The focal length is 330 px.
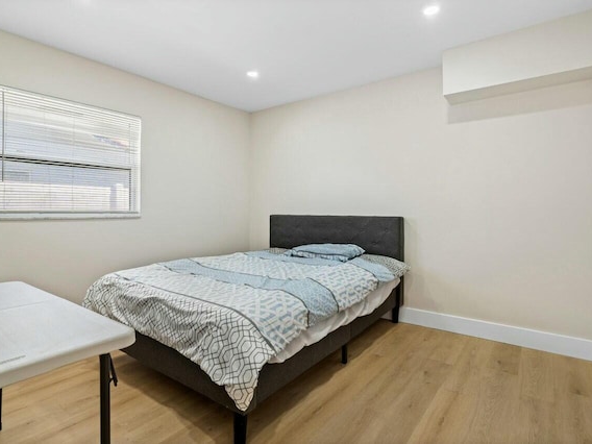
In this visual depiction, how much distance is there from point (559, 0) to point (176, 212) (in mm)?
3766

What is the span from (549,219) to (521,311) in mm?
812

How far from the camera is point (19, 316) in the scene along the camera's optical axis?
1.22 m

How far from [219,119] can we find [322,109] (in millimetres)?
1360

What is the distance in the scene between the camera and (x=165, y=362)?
1.93 m

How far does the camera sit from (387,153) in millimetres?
3576

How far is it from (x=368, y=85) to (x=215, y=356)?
10.7ft

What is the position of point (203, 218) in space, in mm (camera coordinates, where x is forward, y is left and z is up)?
(4113, 1164, 47)

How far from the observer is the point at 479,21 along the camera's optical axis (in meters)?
2.50

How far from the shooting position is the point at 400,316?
11.5 feet

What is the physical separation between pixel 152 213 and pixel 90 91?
130cm

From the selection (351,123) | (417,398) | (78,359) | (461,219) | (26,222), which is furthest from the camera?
(351,123)

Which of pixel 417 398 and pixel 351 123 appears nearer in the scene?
pixel 417 398

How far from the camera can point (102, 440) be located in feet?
3.47

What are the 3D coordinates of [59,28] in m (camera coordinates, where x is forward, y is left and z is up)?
(2.51, 1.84, 1.51)

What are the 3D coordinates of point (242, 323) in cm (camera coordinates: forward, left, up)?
(157, 26, -49)

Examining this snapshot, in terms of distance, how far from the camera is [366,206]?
3.73 meters

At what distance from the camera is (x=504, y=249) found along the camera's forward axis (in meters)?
2.96

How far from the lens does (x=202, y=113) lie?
13.4 feet

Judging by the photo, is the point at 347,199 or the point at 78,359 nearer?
the point at 78,359

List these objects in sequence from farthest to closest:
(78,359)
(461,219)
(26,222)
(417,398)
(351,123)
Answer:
(351,123), (461,219), (26,222), (417,398), (78,359)

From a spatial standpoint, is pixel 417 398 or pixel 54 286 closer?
pixel 417 398

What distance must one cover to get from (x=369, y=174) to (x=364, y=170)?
8 cm
